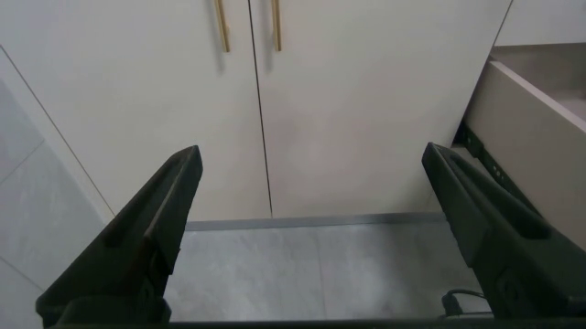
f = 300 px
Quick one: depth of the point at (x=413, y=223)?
93.9 centimetres
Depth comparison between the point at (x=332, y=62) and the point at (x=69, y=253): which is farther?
The point at (x=69, y=253)
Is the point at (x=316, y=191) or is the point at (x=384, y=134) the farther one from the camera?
The point at (x=316, y=191)
